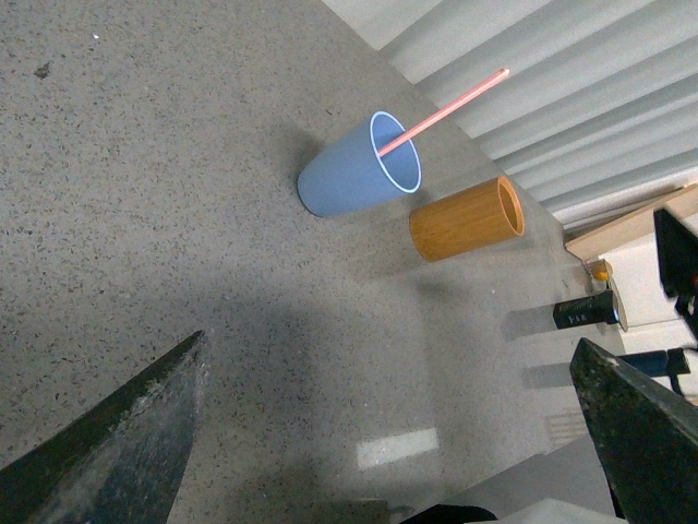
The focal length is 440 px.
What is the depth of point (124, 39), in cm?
32.2
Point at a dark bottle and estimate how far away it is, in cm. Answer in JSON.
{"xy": [587, 312], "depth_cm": 94.6}
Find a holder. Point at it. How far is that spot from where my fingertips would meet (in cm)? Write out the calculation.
Where the fingertips would meet: pixel (383, 350), depth ≈ 10.2 cm
Holder: pixel (467, 218), depth ≈ 54.1 cm
Forward = object depth − fingertip depth = 54.1 − 10.2 = 43.9 cm
Right of the fingertips ≈ 15.0 cm
Down from the fingertips ≈ -8.5 cm
Total distance = √(forward² + right² + down²) = √(43.9² + 15.0² + (-8.5)²) = 47.2 cm
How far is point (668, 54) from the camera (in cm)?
75.1
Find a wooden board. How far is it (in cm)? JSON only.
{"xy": [638, 218], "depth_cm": 121.0}
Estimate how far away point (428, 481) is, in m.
0.46
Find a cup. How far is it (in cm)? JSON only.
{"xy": [360, 178], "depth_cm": 37.2}
